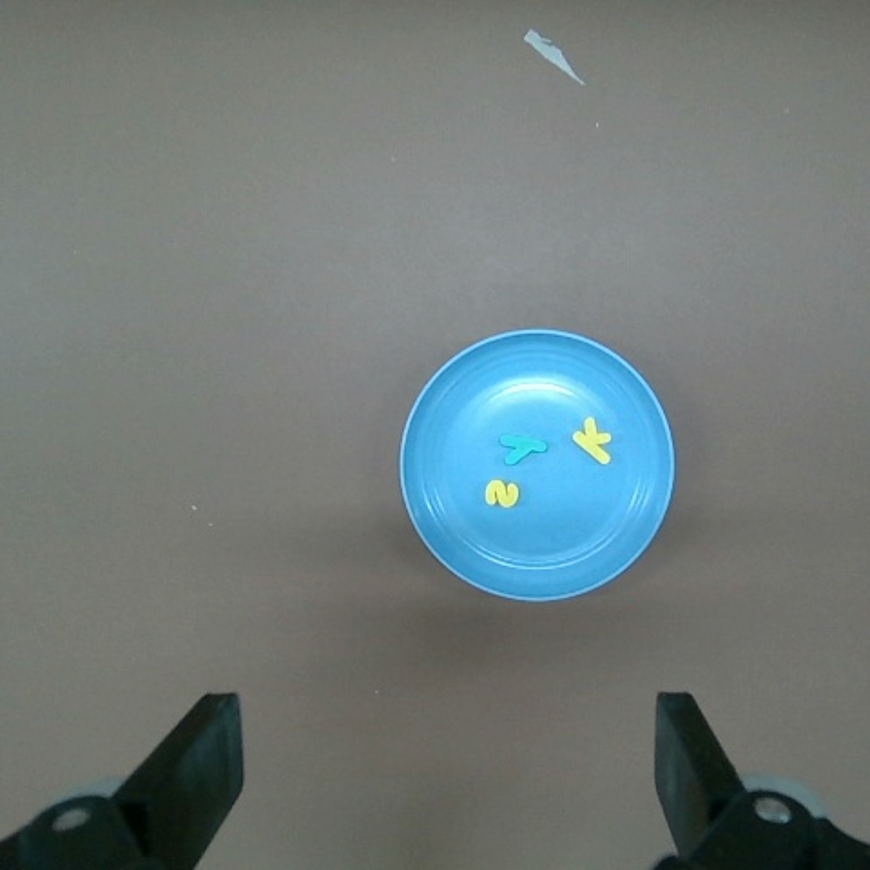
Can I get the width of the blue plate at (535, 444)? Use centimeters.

19.6cm

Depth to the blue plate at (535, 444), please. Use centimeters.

52.2cm

